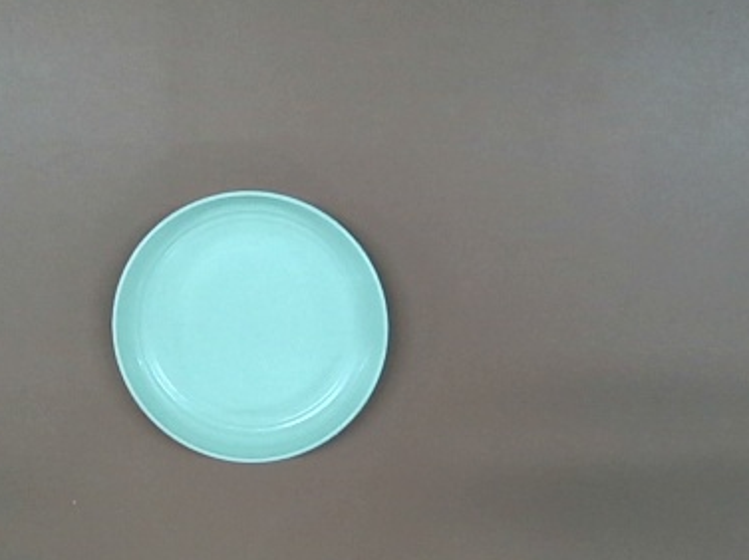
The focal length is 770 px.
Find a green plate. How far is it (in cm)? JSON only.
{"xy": [247, 304], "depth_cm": 57.0}
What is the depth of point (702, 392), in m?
0.576
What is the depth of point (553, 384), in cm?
57.9
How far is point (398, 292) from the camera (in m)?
0.570
